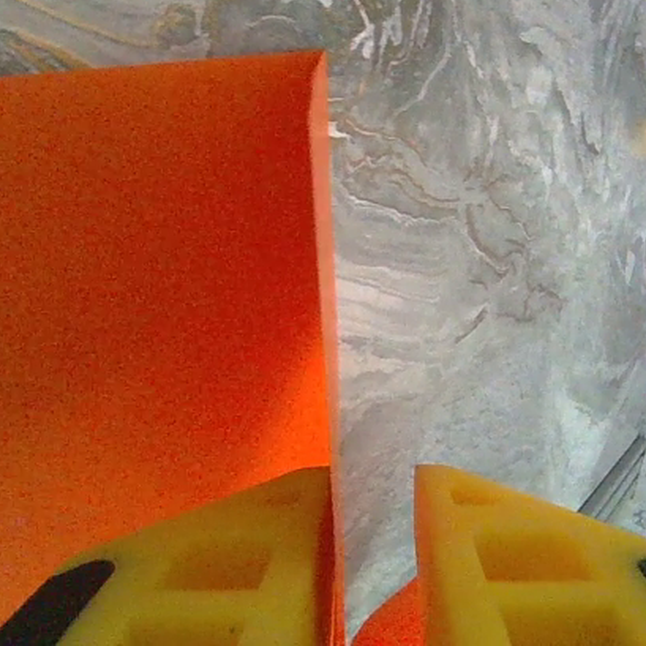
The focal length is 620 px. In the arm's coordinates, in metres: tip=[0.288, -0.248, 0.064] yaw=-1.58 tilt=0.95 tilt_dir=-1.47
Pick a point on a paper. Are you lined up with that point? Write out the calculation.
Paper: at (90, 332)
Spot straight below the gripper: (179, 403)
Gap right in the picture ≈ -0.014 m
Gap up in the picture ≈ 0.021 m
Picture right, in the arm's axes = (cos(yaw), sin(yaw)) = (cos(-1.58), sin(-1.58)) = (-0.009, -1.000)
Picture up, in the arm's axes = (-sin(yaw), cos(yaw)) = (1.000, -0.009)
Move = gap right × picture right + gap up × picture up = -0.014 × (-0.009, -1.000) + 0.021 × (1.000, -0.009) = (0.021, 0.014) m
New position = tip + move = (0.288, -0.248) + (0.021, 0.014) = (0.309, -0.234) m
Length of the move = √(0.021² + 0.014²) = 0.025 m
Lined up (within 0.02 m)? 0.025 ≥ 0.02, so no
